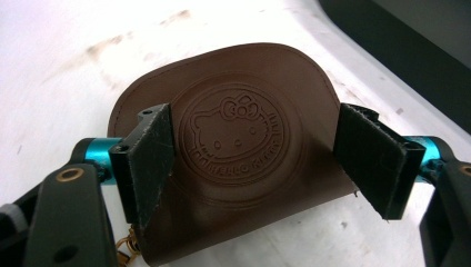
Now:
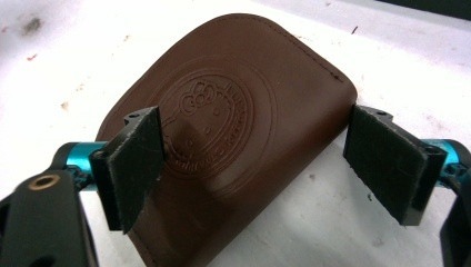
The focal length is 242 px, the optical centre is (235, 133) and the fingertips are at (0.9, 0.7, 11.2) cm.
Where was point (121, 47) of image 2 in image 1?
[170, 25]
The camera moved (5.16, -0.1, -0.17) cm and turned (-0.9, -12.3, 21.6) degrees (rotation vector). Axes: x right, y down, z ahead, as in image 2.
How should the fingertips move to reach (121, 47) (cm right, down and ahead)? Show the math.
Match in image 1: (170, 25)
Lens distortion: small
Corrected for the turn = (170, 25) rotated by (0.9, 12.3, -21.6) degrees = (188, 47)
Parallax in x = 188 - 121 = 67 px
Pixels from centre = 188 - 235 = -47 px
Depth = (focal length × move right - pixels from centre × move ahead) / parallax = (242 × 5.16 - (-47) × (-0.17)) / 67 = (1248.72 - 7.99) / 67 = 1240.73 / 67 = 18.5 cm
Right of the camera = (x - centre x) × depth / focal length = (121 - 235) × 18.5 / 242 = -8.7 cm
Down from the camera = (y - centre y) × depth / focal length = (47 - 133) × 18.5 / 242 = -6.6 cm
Offset = (right, down, depth) - fingertips = (-8.7, -6.6, 18.5) - (0.9, 0.7, 11.2) = (-9.6, -7.3, 7.3) cm
Between the fingers? no
